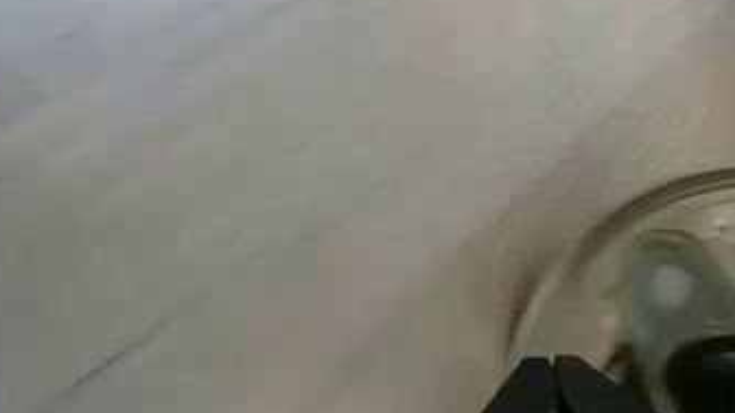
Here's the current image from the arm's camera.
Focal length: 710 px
Q: Need depth of the point at <687, 145> from the camera. (Unit: m) Use a full sentence.
A: The camera is separated from the point at <687, 145> by 0.137m.
Q: How far does the camera sit from the point at <383, 331> in m? Use a full sentence.
A: The camera is separated from the point at <383, 331> by 0.101m.
Q: Is the point at <412, 191> farther from the camera than the point at <44, 291>?
A: yes
Q: What's the camera depth reading for the point at <657, 341> in m? Use a full sentence.
A: Relative to the camera, the point at <657, 341> sits at a depth of 0.115m.
Q: closer to camera: the point at <633, 341> or the point at <77, 154>? Use a full sentence.
A: Measured from the camera, the closer of the point at <633, 341> and the point at <77, 154> is the point at <77, 154>.
Q: how far away is the point at <633, 341> from the point at <687, 145>
(Unit: m) Use a full sentence.
A: As the crow flies, the point at <687, 145> to the point at <633, 341> is 0.046m.
Q: Not the pixel distance, the real one: how far is the point at <383, 331> from the point at <77, 154> in m? Use a full sentence.
A: Taking depth into account, the point at <383, 331> and the point at <77, 154> are 0.045m apart.
